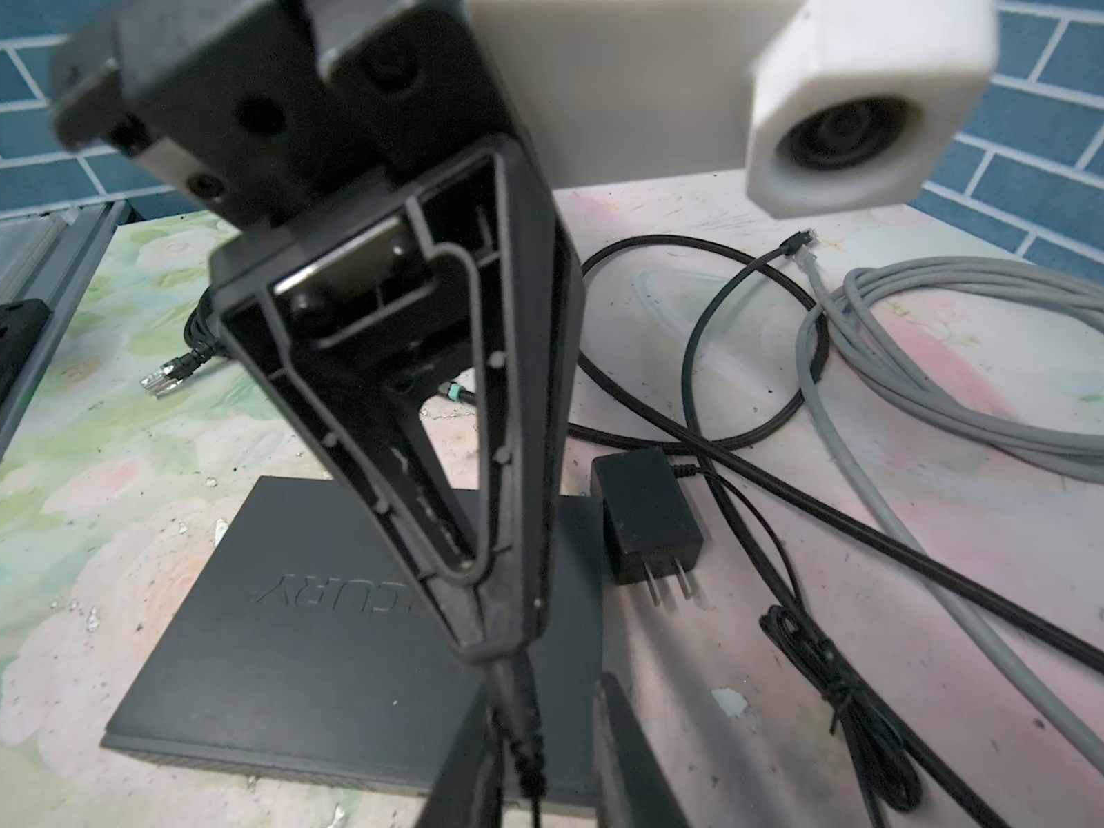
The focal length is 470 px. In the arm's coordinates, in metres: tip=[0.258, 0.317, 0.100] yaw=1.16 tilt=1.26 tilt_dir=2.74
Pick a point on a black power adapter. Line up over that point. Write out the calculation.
Black power adapter: at (652, 533)
Where the gripper would land: (537, 699)
Offset right in the image: about 0.046 m
Offset up in the image: about 0.076 m
Image right, in the arm's axes = (cos(yaw), sin(yaw)) = (cos(1.16), sin(1.16)) = (0.399, 0.917)
Image up, in the arm's axes = (-sin(yaw), cos(yaw)) = (-0.917, 0.399)
Move = offset right * image right + offset up * image up = 0.046 * (0.399, 0.917) + 0.076 * (-0.917, 0.399) = (-0.051, 0.073) m
Goal = tip + move = (0.258, 0.317) + (-0.051, 0.073) = (0.207, 0.390) m
Length of the move = sqrt((-0.051)^2 + 0.073^2) = 0.089 m
Lined up to begin with (within 0.02 m)? 0.089 >= 0.02, so no
